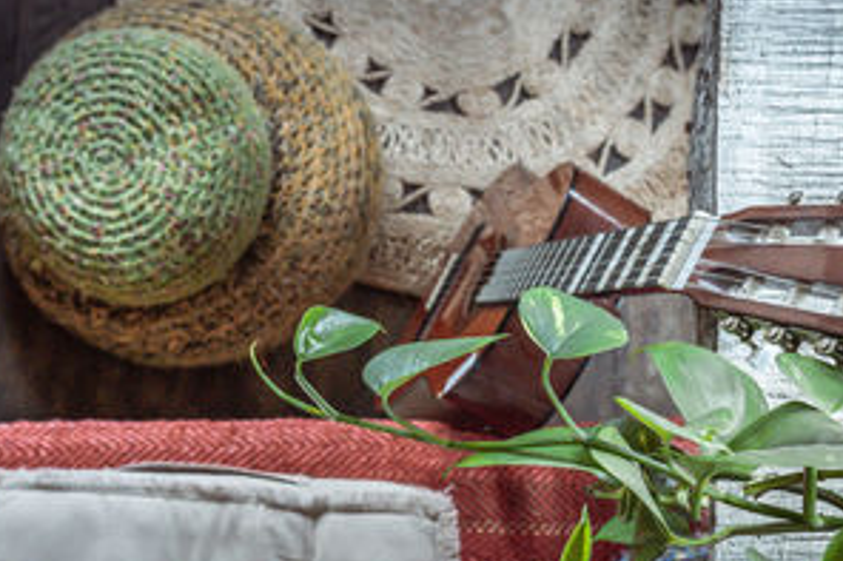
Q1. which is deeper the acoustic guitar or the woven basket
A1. the woven basket

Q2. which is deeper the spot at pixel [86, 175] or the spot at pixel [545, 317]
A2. the spot at pixel [86, 175]

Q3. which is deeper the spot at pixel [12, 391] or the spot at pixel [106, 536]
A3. the spot at pixel [12, 391]

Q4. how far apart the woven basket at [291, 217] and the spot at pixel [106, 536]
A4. about 45cm

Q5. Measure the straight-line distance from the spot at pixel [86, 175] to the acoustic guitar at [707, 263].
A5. about 79cm

